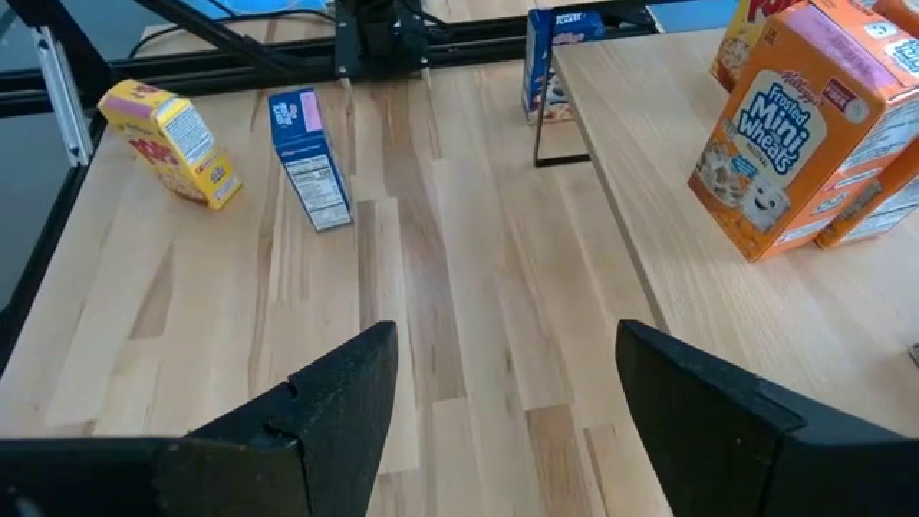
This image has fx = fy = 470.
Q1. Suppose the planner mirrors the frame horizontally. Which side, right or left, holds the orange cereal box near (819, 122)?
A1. left

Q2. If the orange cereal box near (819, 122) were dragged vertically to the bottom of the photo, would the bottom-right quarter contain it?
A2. yes

